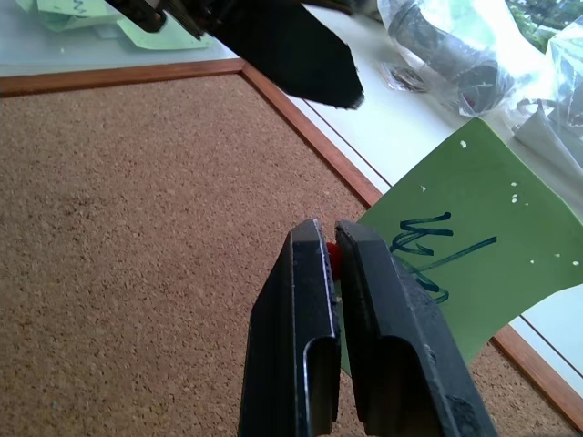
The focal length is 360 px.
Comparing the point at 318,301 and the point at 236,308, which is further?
the point at 236,308

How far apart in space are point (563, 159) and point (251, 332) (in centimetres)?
32.1

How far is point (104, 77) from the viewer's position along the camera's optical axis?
24.1cm

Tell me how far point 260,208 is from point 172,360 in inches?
3.77

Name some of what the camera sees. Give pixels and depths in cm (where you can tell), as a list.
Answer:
- green note (464, 264): 10.5 cm
- red-headed pushpin (333, 260)

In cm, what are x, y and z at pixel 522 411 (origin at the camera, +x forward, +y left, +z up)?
(16.9, -11.3, -9.2)

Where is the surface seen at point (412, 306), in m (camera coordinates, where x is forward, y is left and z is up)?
(0.064, -0.022, -0.016)

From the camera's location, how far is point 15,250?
0.15 metres

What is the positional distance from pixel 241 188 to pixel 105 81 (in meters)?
0.12

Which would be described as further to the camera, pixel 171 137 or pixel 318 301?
pixel 171 137

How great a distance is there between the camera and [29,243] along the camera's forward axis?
0.512 feet

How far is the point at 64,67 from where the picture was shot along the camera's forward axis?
239 mm

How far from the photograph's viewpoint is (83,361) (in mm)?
132

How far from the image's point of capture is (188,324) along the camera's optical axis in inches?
6.02

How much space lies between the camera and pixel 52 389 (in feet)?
0.41

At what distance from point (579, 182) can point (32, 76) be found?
401 mm

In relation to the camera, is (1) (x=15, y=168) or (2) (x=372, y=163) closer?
(1) (x=15, y=168)

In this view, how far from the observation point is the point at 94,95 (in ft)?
0.76
